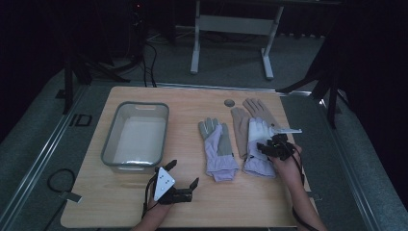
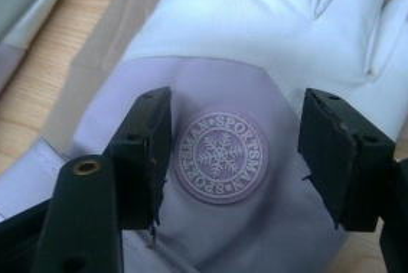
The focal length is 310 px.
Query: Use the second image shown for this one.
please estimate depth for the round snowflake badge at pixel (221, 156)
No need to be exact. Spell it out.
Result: ten centimetres
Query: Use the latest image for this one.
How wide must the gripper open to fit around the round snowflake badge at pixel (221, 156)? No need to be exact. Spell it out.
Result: three centimetres
